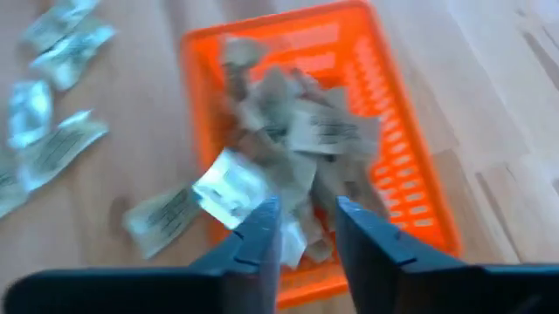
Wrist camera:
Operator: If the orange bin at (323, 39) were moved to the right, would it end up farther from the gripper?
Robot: Yep
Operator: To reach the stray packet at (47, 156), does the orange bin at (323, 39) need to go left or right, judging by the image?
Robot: Left
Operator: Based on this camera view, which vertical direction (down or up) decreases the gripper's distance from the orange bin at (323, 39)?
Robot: Up
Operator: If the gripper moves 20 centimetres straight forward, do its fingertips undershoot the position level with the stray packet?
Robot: Nope
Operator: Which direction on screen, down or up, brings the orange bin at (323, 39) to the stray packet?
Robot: Down
